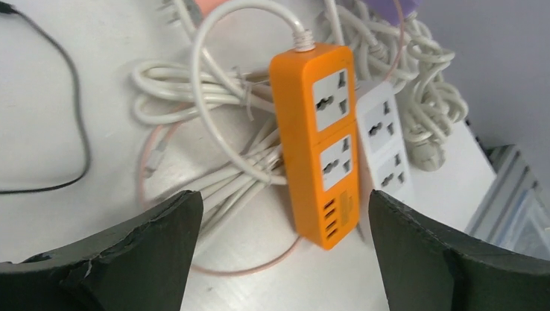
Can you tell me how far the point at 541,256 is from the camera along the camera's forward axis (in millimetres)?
426

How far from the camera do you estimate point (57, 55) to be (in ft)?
0.71

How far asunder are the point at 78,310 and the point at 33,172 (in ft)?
0.57

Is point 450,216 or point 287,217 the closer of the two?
point 287,217

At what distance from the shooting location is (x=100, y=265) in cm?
7.4

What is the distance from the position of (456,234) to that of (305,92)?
124 mm

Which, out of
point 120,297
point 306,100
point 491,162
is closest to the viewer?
point 120,297

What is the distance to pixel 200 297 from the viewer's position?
0.836 feet

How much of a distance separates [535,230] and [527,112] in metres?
0.16

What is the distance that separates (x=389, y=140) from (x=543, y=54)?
283mm

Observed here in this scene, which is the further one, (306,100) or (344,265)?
(344,265)

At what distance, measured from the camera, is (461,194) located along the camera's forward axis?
38.7 cm

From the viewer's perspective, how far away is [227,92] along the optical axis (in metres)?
0.24

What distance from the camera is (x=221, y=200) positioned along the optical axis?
0.23 metres

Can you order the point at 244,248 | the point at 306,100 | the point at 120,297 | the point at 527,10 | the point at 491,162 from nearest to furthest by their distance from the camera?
the point at 120,297 → the point at 306,100 → the point at 244,248 → the point at 527,10 → the point at 491,162

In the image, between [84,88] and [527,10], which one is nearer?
[84,88]

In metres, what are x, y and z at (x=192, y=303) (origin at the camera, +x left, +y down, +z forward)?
(0.065, 0.114, 0.252)

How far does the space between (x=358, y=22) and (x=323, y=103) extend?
0.10 metres

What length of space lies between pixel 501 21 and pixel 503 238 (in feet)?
0.87

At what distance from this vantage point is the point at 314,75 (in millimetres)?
195

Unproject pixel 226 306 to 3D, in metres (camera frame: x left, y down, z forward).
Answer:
(0.040, 0.120, 0.260)

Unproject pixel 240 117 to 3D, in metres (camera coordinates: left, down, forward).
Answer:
(0.030, -0.031, 0.264)

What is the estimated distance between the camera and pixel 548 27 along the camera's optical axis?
0.36m
